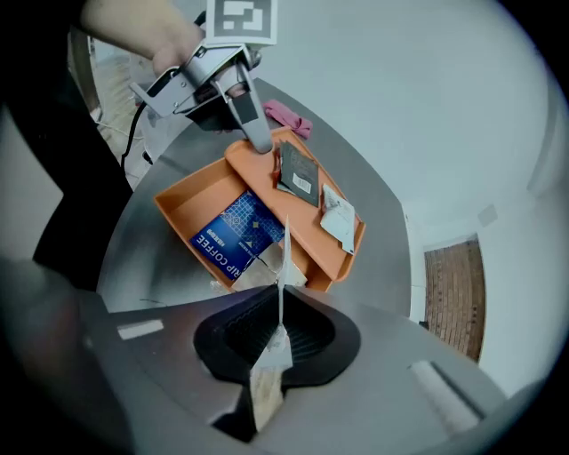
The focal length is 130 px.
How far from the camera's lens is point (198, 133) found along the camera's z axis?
0.203 m

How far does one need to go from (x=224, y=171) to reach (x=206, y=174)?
35 mm

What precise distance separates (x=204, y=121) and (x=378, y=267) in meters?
0.581

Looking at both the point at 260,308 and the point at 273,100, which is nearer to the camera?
the point at 260,308

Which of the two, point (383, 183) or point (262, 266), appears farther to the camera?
point (383, 183)

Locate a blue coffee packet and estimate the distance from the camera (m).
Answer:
(234, 234), 0.184 m

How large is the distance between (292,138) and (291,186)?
114 millimetres

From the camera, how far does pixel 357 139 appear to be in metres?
0.527

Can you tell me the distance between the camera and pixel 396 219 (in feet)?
2.051

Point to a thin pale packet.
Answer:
(281,259)

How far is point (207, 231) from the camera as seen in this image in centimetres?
16.5

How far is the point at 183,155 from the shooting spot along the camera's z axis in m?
0.182

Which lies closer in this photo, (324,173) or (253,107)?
(253,107)

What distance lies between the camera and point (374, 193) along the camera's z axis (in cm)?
53.3

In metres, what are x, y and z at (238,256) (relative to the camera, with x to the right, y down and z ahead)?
(-0.063, 0.047, 0.181)

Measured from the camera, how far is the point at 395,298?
422 mm

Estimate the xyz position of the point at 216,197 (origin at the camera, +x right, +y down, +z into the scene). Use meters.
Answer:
(-0.102, -0.038, 0.191)

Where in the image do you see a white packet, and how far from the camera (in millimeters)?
(338, 213), 188 millimeters

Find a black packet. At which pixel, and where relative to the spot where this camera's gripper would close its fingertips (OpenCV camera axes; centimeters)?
(298, 173), offset (2.8, -12.4, 8.0)

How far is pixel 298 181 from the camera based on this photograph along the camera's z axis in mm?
183

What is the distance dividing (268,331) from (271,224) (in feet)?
0.508
